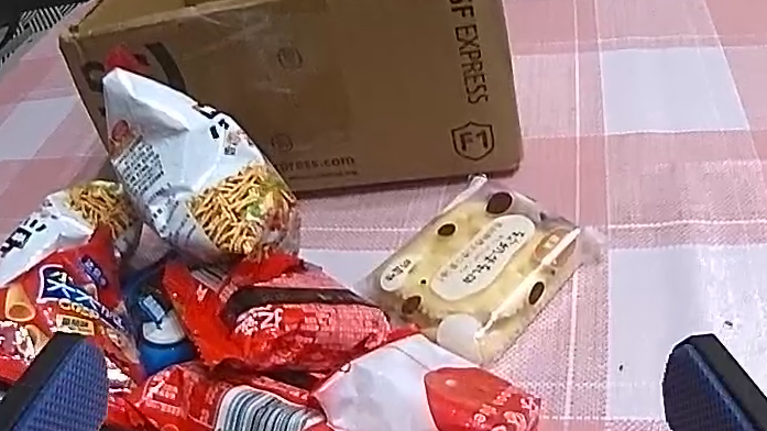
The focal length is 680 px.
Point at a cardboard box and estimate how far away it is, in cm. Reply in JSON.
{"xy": [339, 21], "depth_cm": 25.0}
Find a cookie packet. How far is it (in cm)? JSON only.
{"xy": [473, 278], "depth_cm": 23.5}
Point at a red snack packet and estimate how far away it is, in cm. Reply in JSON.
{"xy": [272, 313], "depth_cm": 19.8}
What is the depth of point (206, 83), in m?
0.275
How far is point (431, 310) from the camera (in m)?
0.230
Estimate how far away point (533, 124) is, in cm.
32.3
